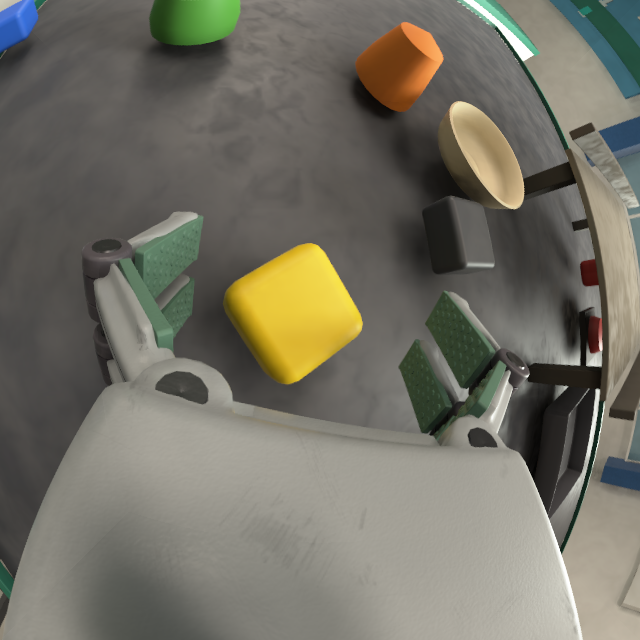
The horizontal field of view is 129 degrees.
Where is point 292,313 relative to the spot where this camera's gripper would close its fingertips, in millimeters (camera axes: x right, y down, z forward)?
(-11, 6, 7)

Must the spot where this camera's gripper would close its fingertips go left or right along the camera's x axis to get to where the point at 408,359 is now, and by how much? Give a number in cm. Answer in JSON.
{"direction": "right", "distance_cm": 4.9}

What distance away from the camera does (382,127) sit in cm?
23.8

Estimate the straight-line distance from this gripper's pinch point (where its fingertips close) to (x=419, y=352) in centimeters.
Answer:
5.8

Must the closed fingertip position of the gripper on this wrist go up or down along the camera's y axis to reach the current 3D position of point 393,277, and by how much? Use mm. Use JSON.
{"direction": "up", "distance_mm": 27}

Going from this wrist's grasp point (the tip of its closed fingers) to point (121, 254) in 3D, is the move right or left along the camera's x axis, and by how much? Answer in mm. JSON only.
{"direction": "left", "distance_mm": 50}

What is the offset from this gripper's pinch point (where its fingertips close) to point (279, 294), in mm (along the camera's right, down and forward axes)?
(-17, -3, 5)

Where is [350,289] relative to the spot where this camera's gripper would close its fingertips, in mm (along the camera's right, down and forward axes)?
(26, -14, 86)

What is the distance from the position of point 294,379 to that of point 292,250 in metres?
0.065

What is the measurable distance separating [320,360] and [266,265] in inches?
2.16

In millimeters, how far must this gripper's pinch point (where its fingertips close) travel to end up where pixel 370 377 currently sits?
113

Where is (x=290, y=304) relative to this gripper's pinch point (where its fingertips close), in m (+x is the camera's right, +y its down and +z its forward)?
(-0.012, 0.002, 0.007)

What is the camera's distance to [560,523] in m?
0.500

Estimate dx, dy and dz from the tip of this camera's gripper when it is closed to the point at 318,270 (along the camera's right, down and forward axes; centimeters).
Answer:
(0.2, -1.6, 1.3)

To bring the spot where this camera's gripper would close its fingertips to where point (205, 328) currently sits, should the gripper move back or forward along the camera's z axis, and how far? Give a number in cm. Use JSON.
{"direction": "forward", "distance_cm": 4.4}

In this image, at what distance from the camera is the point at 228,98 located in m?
0.179

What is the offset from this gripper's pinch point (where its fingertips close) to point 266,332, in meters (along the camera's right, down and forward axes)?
(-0.022, 0.015, 0.002)

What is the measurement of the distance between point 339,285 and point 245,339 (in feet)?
0.183

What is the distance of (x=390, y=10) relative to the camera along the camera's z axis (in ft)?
0.913

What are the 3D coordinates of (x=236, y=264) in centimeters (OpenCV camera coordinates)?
(-5.6, -3.7, 18.2)
